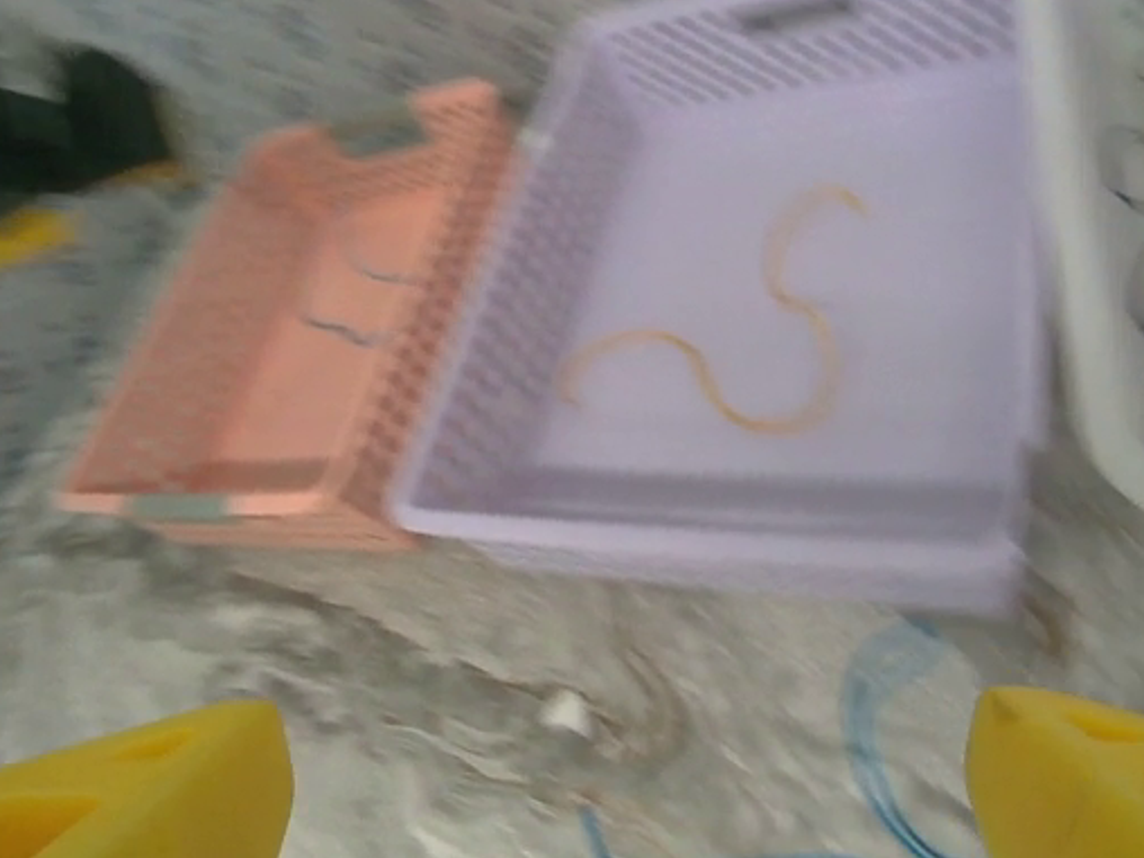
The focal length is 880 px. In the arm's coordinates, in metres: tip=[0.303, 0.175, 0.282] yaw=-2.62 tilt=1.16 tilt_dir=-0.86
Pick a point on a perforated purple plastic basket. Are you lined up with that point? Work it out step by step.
Perforated purple plastic basket: pixel (705, 539)
Spot straight below the gripper: below the picture
Gap right in the picture ≈ -0.044 m
Gap up in the picture ≈ 0.126 m
Picture right, in the arm's axes = (cos(yaw), sin(yaw)) = (cos(-2.62), sin(-2.62)) = (-0.867, -0.498)
Picture up, in the arm's axes = (-sin(yaw), cos(yaw)) = (0.498, -0.867)
Move = gap right × picture right + gap up × picture up = -0.044 × (-0.867, -0.498) + 0.126 × (0.498, -0.867) = (0.101, -0.087) m
Goal = tip + move = (0.303, 0.175) + (0.101, -0.087) = (0.404, 0.088) m
Length of the move = √(0.101² + (-0.087)²) = 0.133 m
Lined up (within 0.02 m)? 0.133 ≥ 0.02, so no
